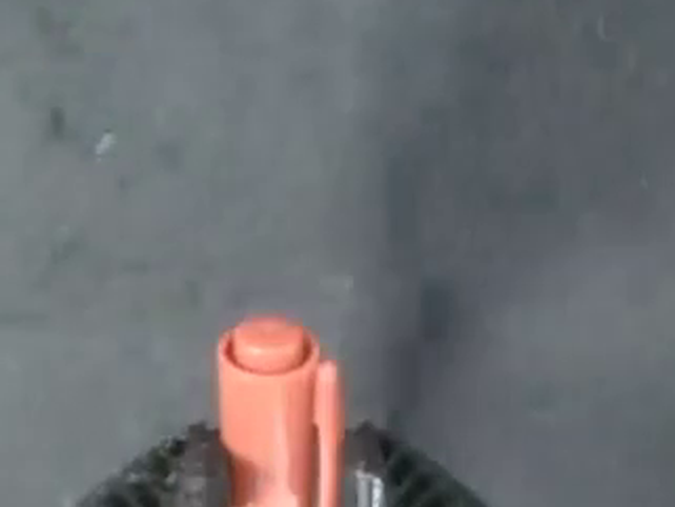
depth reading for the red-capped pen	5 inches
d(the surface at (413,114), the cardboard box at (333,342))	cardboard box not found
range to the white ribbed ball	not in view
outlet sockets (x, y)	not in view
